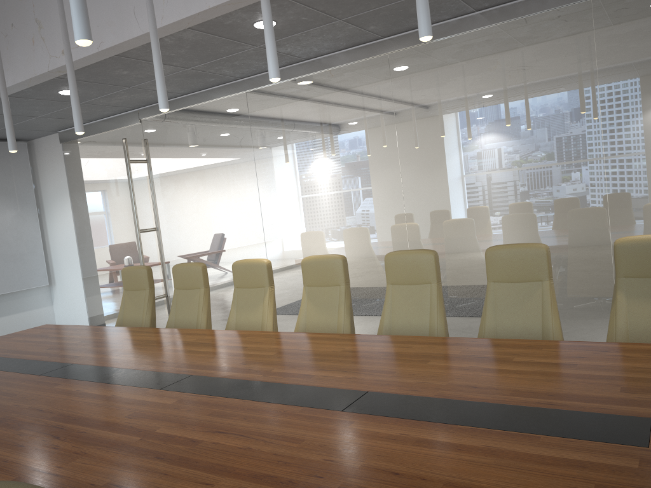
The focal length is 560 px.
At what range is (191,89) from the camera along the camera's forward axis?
24.1ft

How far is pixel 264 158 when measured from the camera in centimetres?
712

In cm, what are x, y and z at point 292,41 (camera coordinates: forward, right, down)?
(574, -33, -206)

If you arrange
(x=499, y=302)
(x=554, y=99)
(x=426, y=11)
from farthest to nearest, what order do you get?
(x=554, y=99) → (x=499, y=302) → (x=426, y=11)

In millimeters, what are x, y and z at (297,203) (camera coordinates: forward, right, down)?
(6939, -348, -497)

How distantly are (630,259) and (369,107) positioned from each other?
346 cm

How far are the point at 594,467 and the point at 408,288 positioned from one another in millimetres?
2537

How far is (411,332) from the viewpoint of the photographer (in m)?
4.24

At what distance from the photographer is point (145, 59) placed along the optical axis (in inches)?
227

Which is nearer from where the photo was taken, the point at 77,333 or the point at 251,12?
the point at 251,12

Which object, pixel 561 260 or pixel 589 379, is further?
pixel 561 260

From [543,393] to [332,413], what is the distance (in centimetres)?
94

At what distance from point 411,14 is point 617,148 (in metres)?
2.24

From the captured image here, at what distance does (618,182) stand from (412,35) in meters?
2.49

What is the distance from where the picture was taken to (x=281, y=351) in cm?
375

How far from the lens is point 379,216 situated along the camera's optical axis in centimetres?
636

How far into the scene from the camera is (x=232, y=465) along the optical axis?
2.15 meters

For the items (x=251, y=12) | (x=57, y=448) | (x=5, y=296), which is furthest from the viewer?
(x=5, y=296)

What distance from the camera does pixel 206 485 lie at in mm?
2018

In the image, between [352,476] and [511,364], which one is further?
[511,364]

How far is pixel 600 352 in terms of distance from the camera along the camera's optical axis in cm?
296

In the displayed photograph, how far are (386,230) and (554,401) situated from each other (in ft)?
13.3

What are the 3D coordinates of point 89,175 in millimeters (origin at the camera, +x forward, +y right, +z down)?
(9005, -3762, -1092)
